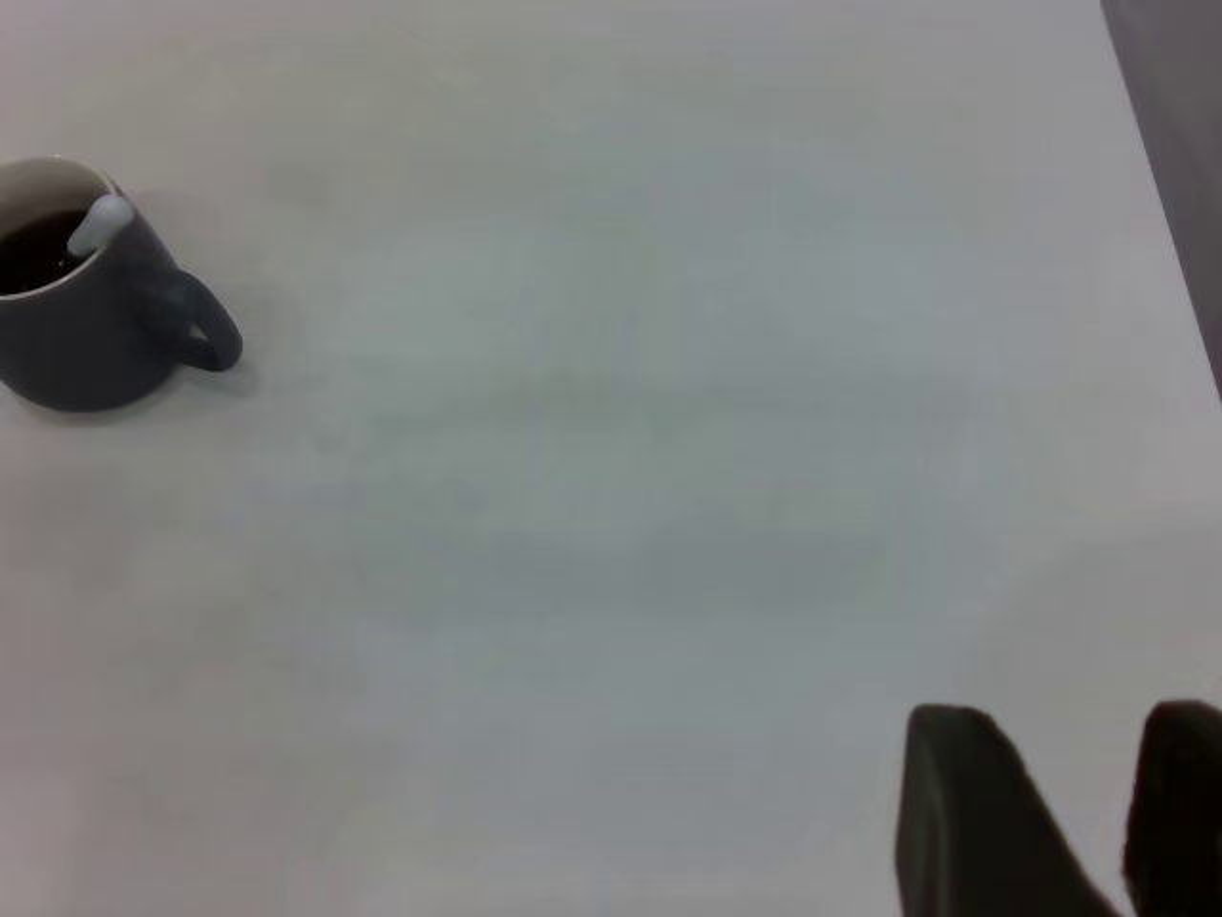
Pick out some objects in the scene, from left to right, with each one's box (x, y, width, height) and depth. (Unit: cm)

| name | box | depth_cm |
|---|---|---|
| dark gray mug | [0, 157, 242, 254] | 52.5 |
| white spoon | [67, 195, 69, 65] | 50.1 |

